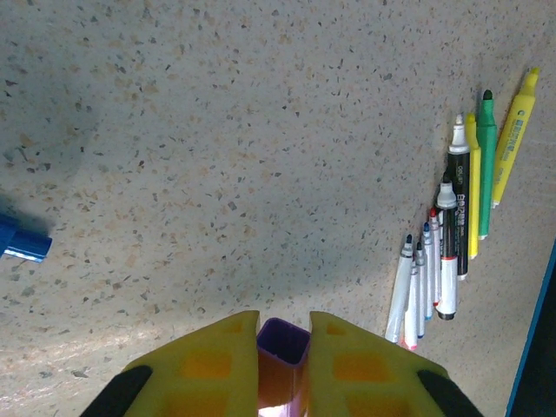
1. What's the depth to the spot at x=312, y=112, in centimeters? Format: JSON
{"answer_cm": 17.1}
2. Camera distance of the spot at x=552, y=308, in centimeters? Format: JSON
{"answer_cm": 50.5}
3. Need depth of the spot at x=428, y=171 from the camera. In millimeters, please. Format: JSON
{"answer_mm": 242}
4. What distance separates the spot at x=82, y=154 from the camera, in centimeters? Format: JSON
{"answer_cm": 11.8}
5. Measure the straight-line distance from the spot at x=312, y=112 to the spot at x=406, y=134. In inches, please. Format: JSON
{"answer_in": 3.2}
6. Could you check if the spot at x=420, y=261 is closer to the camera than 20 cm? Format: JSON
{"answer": false}
